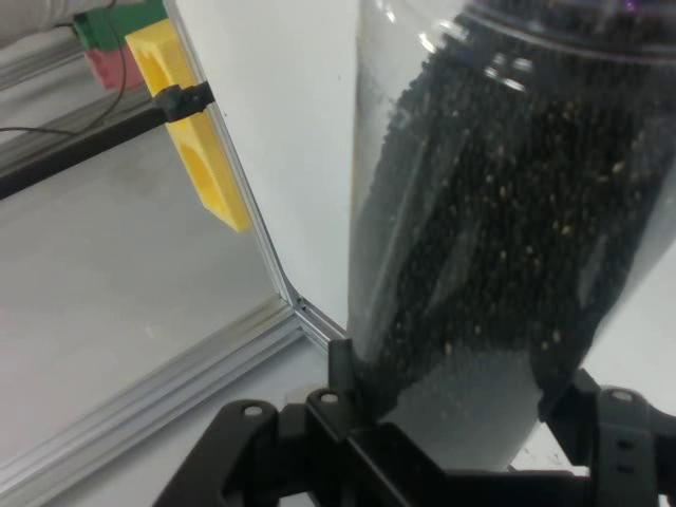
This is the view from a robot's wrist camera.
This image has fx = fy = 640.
Query: Between the bench @ x=286, y=127 and the jar @ x=508, y=231, which is nearer the lens? Reply in plain English.
Result: Depth-wise, of the jar @ x=508, y=231 and the bench @ x=286, y=127, the nearer is the jar.
Query: How distant is the rail @ x=212, y=371 from the yellow box @ x=196, y=149? Reply in plain English.
Result: A straight line from the yellow box @ x=196, y=149 to the rail @ x=212, y=371 would be 312 mm long.
Query: Is the yellow box @ x=196, y=149 nearer than 600 mm to the camera or not? Answer yes or no.
Result: no
Query: Tell me the distance between the surface at x=325, y=17 and the surface at x=476, y=141. Reply in plain English.
Result: Between the surface at x=325, y=17 and the surface at x=476, y=141, the distance is 320 mm.
Query: Say which is more distant from the camera: the surface at x=325, y=17 or the rail @ x=212, y=371. Reply in plain English.
Result: Depth comparison of the surface at x=325, y=17 and the rail @ x=212, y=371: the farther is the rail @ x=212, y=371.
Query: Less than 210 mm from the camera: is that where the surface at x=330, y=445 is? Answer yes or no.
Result: yes
Query: What is the direct line distance between the jar @ x=508, y=231 and the surface at x=171, y=308? Reply in plain English.
Result: The real-world distance between the jar @ x=508, y=231 and the surface at x=171, y=308 is approximately 1048 mm.
Query: Give an estimate of the distance between the bench @ x=286, y=127 and the surface at x=145, y=247. Reply in plain English.
Result: Measured in 3D, the distance from the bench @ x=286, y=127 to the surface at x=145, y=247 is 802 mm.
